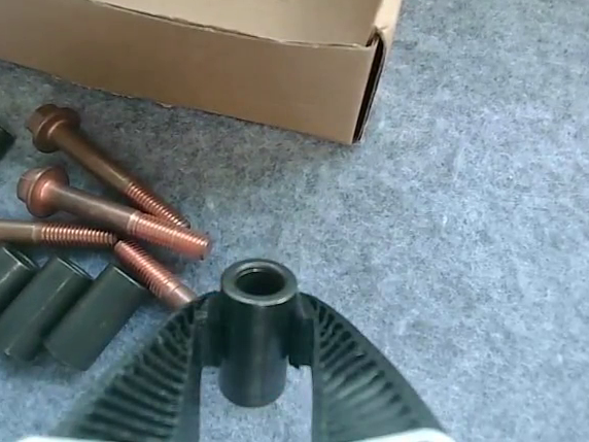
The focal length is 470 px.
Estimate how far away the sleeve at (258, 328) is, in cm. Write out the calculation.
True span ≈ 3.9 cm
Opposite edges: (254, 406), (263, 259)
Span in the image = √((263 - 254)² + (406 - 259)²) = 147 px
Distance from the camera = focal length × true span / span in the image = 470 × 3.9 / 147 = 12.5 cm
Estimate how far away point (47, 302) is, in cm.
15.6
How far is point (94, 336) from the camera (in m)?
0.154
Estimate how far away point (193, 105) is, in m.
0.176
